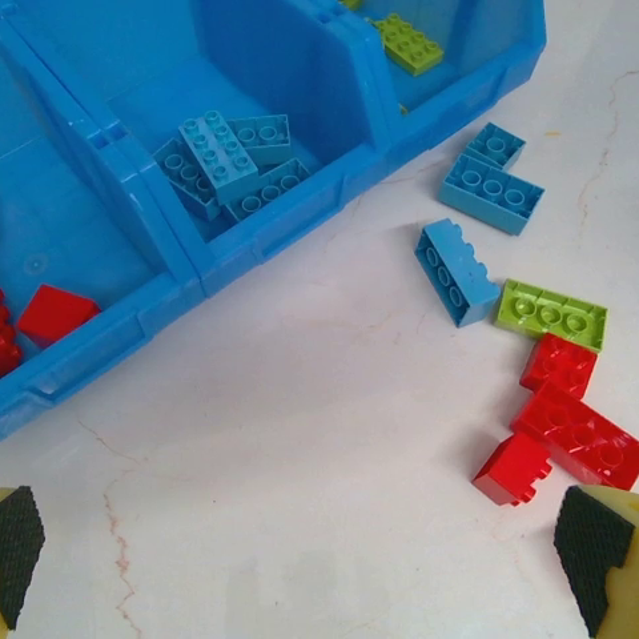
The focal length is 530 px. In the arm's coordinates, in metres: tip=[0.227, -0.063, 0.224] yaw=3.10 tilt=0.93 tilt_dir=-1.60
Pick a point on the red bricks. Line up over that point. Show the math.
Red bricks: at (578, 433)
Spot straight below the gripper: (304, 563)
Offset right in the picture ≈ 0.153 m
Offset up in the picture ≈ 0.062 m
Picture right, in the arm's axes = (cos(yaw), sin(yaw)) = (cos(3.10), sin(3.10)) = (-0.999, 0.042)
Picture up, in the arm's axes = (-sin(yaw), cos(yaw)) = (-0.042, -0.999)
Move = offset right · picture right + offset up · picture up = 0.153 · (-0.999, 0.042) + 0.062 · (-0.042, -0.999) = (-0.155, -0.056) m
New position = tip + move = (0.227, -0.063) + (-0.155, -0.056) = (0.072, -0.119) m
Length of the move = √((-0.155)² + (-0.056)²) = 0.165 m
Lined up before the move (within 0.02 m)? 0.165 ≥ 0.02, so no
